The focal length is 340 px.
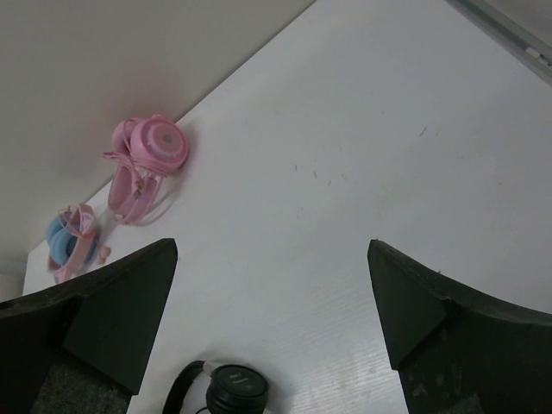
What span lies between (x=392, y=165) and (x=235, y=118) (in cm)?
32.0

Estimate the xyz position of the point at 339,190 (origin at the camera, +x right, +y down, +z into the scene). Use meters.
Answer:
(0.073, -0.019, 0.443)

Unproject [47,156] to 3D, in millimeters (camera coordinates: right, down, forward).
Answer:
(-493, -100, 697)

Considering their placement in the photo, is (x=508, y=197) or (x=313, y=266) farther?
(x=313, y=266)

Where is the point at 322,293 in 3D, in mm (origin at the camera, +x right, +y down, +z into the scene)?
(46, 107, 407)

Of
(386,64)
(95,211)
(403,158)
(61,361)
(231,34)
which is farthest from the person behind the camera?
(95,211)

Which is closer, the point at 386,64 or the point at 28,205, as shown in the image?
the point at 386,64

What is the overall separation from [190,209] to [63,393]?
53.7cm

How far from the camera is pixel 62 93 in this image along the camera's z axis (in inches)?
23.68

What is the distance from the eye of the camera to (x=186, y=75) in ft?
2.13

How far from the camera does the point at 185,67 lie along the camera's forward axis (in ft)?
2.08

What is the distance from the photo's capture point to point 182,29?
1.890 feet

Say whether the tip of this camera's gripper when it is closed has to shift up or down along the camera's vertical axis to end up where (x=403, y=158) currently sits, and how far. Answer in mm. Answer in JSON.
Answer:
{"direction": "up", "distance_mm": 75}

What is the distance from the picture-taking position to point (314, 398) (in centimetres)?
36.9

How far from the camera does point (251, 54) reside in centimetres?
65.5

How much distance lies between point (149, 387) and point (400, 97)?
1.817 ft

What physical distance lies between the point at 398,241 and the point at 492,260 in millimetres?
92

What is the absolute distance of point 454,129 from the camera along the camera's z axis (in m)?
0.39

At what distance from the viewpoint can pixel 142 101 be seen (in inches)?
26.12

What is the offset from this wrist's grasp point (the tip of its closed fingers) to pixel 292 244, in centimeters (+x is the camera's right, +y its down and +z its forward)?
(1.8, 3.4, 30.6)

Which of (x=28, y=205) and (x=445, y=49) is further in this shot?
(x=28, y=205)

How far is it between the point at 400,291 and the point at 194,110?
67.0 centimetres

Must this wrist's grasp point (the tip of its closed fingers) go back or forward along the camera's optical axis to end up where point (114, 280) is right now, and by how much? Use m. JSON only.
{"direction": "back", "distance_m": 0.053}

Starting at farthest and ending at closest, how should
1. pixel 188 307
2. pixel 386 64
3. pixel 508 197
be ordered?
pixel 188 307
pixel 386 64
pixel 508 197

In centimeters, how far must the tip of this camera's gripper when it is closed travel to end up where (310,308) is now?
28.3

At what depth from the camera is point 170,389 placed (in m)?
0.46

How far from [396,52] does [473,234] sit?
277mm
